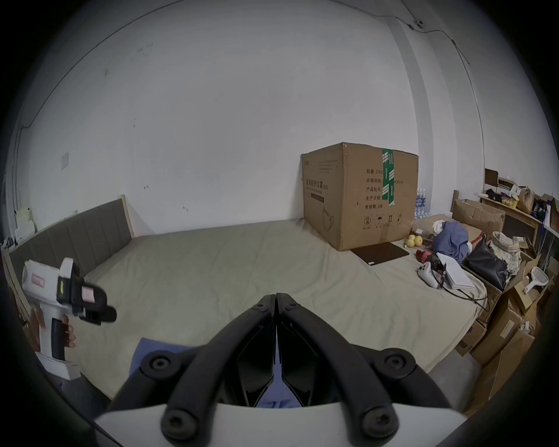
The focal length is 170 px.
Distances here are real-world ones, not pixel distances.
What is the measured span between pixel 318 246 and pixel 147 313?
782 millimetres

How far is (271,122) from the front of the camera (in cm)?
105.3

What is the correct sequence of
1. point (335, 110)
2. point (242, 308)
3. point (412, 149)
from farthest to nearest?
point (412, 149)
point (335, 110)
point (242, 308)

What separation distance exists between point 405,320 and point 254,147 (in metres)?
1.247

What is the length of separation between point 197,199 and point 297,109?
39.50 inches

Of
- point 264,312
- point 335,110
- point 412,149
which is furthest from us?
point 412,149

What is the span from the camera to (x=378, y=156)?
0.637 metres

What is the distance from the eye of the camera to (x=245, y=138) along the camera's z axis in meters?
1.064

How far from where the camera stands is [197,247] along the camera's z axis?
2.821 ft

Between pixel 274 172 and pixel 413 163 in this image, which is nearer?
pixel 413 163

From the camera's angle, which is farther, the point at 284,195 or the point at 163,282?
the point at 284,195

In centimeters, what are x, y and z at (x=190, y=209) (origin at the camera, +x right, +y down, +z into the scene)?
(-67.5, -10.9, 114.3)

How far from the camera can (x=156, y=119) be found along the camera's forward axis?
2.866 ft

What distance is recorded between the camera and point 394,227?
0.772m

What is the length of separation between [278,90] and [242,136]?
1.507 ft

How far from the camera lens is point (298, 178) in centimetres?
122.0

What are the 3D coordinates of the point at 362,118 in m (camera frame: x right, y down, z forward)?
(0.719, -0.915, 1.122)

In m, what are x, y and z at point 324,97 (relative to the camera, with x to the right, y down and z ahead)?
(0.352, -1.001, 1.027)

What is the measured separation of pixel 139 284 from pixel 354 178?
1.036 m

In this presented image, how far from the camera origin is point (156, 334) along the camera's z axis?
312mm

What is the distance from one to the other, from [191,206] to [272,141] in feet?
2.518

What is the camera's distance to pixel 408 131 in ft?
3.983

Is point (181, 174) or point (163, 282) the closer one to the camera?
point (163, 282)
